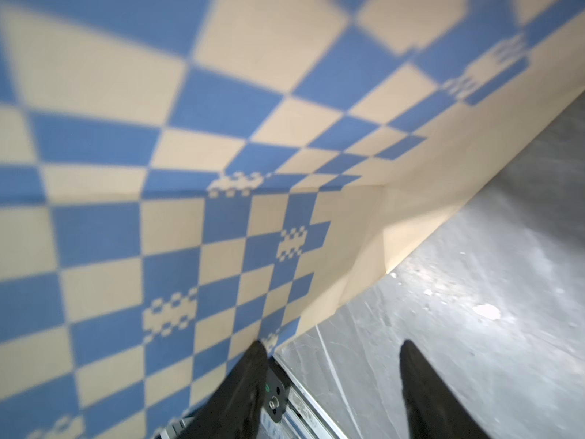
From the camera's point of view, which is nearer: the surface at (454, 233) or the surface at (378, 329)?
The surface at (454, 233)
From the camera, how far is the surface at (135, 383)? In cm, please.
7.6 cm
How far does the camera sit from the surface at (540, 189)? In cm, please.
10.9 cm
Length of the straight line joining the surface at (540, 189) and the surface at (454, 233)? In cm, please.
4.9 cm
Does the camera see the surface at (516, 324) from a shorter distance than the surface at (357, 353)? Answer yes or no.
Yes
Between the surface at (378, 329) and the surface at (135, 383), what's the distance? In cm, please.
17.5 cm
